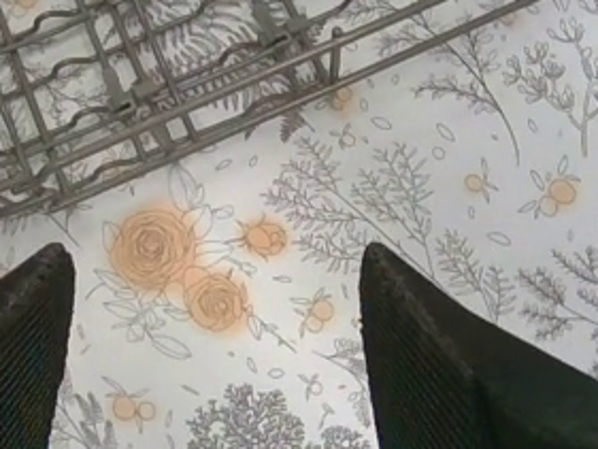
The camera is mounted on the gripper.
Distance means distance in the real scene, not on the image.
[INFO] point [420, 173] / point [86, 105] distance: 17.4 cm.
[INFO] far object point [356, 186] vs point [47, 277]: Point [356, 186].
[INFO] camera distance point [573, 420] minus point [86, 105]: -34.8 cm.
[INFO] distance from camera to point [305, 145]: 42.4 cm.
